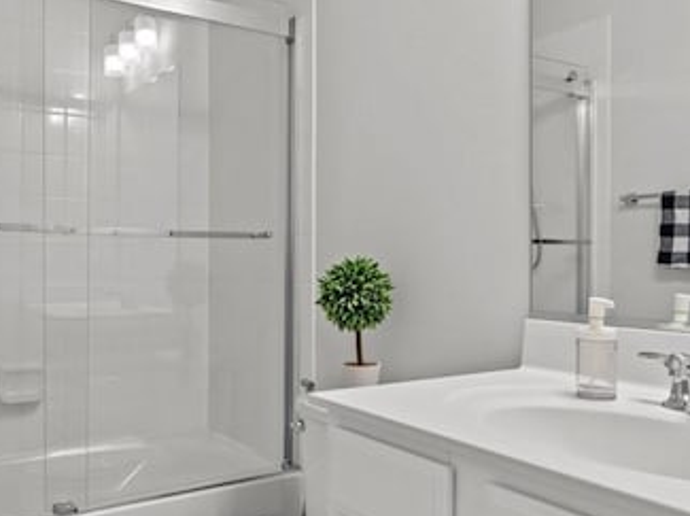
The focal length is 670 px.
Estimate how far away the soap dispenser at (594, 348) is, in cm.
110.1
